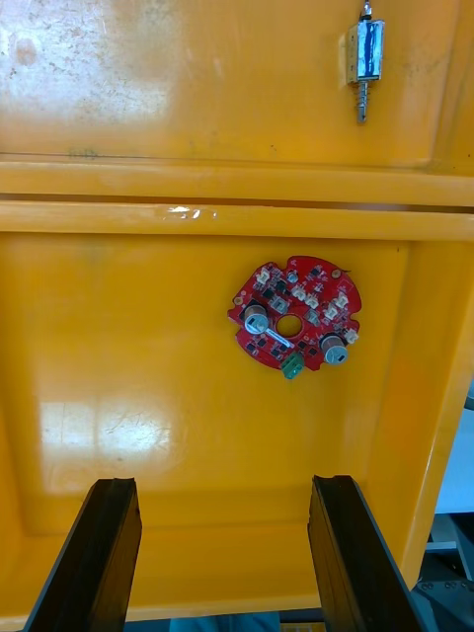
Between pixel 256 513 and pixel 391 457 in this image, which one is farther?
pixel 256 513

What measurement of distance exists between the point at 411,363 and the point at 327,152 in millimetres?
161

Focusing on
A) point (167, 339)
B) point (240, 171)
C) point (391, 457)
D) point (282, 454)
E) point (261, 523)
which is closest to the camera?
point (240, 171)

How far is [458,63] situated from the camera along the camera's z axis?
0.775 ft

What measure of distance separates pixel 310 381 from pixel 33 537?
274 millimetres

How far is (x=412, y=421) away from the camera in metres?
0.281

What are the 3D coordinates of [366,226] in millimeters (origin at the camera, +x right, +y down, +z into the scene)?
(74, -42, 206)

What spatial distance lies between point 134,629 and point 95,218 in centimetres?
38.2

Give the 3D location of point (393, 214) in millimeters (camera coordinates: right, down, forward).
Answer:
(88, -49, 204)

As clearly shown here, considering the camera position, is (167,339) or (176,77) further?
(167,339)

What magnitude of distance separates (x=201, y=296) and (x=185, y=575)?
23.0cm

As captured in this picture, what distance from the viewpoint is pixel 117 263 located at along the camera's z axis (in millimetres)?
264

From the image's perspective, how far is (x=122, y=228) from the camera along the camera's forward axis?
0.195m

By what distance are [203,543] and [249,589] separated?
0.169ft

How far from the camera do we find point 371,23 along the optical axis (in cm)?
21.7

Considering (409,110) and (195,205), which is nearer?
(195,205)

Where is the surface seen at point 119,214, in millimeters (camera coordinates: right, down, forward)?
(-53, -45, 192)

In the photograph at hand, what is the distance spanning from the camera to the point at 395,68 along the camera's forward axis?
0.240m

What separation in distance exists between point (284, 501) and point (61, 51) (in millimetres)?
378

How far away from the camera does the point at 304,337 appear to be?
0.287 m

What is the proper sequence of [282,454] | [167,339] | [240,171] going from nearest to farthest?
[240,171] < [167,339] < [282,454]

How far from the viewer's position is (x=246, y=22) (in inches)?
8.83

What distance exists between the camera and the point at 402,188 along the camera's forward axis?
0.656 feet
